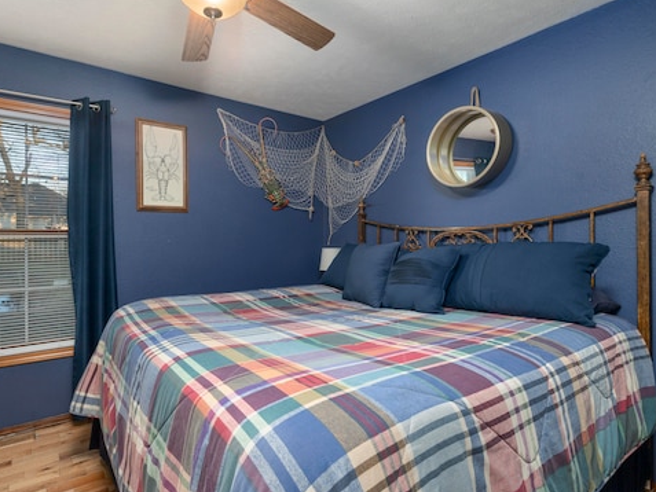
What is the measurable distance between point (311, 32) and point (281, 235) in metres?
2.10

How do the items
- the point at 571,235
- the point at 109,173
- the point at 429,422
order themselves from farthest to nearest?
the point at 109,173, the point at 571,235, the point at 429,422

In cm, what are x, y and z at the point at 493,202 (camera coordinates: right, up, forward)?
(106, 28, 248)

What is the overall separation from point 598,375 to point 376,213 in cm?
209

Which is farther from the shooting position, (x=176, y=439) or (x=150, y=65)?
(x=150, y=65)

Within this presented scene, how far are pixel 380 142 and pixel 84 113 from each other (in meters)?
2.22

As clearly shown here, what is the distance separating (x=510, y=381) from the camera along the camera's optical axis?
110 centimetres

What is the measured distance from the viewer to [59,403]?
2454mm

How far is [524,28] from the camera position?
221cm

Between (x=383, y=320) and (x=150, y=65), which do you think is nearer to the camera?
(x=383, y=320)

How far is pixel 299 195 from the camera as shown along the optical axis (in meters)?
3.62

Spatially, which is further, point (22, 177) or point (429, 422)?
point (22, 177)

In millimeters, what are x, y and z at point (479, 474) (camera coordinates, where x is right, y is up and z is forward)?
(360, -549, 927)

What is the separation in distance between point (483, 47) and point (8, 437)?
3798 millimetres

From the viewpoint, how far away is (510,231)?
2.40 metres

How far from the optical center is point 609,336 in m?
1.62

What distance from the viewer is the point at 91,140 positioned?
2.49 metres

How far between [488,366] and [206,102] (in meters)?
2.92

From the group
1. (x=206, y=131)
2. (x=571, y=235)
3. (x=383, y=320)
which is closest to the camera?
(x=383, y=320)

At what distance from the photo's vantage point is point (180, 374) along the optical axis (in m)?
1.09

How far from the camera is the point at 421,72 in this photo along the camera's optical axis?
2.75m

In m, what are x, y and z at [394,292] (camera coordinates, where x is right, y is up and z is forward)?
(0.37, -0.26, 2.14)

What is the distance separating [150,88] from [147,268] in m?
1.39
